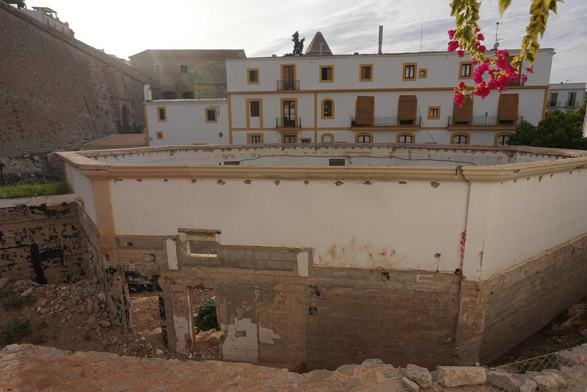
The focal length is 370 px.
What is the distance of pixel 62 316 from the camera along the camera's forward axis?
10.7m

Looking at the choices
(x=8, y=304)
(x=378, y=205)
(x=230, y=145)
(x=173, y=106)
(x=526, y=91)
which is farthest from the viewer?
(x=173, y=106)

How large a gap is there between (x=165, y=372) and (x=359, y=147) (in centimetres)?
1560

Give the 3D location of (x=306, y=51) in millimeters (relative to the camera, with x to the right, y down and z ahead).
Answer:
(1406, -14786, 38571)

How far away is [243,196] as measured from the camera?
817 centimetres

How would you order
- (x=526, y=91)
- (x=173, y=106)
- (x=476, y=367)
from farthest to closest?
(x=173, y=106), (x=526, y=91), (x=476, y=367)

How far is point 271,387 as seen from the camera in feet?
17.2

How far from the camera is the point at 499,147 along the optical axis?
657 inches

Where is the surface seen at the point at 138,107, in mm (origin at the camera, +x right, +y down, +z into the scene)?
(-21457, -12160, 52446)

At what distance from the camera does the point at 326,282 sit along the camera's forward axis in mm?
8174

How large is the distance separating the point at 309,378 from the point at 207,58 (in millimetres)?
57683

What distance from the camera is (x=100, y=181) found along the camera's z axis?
28.5 feet

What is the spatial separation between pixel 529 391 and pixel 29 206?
1518cm

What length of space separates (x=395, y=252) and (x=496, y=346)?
356cm

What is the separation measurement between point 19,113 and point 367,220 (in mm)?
33445

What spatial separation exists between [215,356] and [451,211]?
684cm

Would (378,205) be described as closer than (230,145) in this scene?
Yes

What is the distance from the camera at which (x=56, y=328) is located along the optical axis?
10.3 metres

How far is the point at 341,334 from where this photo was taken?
8375 millimetres

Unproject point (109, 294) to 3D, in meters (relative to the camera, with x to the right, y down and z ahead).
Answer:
(-4.75, 2.56, 9.49)

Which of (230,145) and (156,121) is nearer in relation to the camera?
(230,145)

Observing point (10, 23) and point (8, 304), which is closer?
point (8, 304)

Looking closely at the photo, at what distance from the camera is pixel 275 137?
29.1 metres
